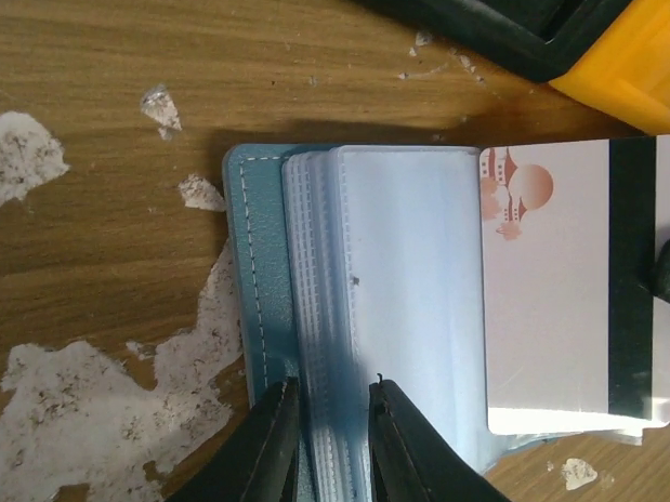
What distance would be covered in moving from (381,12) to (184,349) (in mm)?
104

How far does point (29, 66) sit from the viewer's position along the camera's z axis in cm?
7.5

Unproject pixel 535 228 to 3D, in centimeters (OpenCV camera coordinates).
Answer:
(5.6, -0.6, 12.0)

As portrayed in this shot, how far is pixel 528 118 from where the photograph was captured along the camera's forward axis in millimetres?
158

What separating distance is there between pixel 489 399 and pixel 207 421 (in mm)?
81

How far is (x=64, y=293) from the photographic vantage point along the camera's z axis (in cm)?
7.7

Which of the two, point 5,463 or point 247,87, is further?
point 247,87

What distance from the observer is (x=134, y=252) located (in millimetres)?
84

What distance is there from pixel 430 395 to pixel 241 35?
100 millimetres

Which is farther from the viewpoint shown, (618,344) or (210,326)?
(618,344)

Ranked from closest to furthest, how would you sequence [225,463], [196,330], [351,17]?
1. [225,463]
2. [196,330]
3. [351,17]

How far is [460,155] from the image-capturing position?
116 millimetres

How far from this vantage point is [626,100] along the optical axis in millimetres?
130

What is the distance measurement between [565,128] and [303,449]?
0.520ft

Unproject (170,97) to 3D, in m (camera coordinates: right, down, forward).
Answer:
(-0.034, -0.032, 0.088)

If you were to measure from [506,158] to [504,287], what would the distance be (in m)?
0.036

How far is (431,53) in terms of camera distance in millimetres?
130

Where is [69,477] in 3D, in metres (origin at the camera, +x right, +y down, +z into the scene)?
(-0.050, 0.042, 0.077)

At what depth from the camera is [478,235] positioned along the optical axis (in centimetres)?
12.2

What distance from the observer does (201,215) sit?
92 mm

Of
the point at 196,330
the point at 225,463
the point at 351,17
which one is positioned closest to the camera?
the point at 225,463

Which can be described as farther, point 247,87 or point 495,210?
point 495,210

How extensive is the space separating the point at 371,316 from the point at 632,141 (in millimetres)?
85
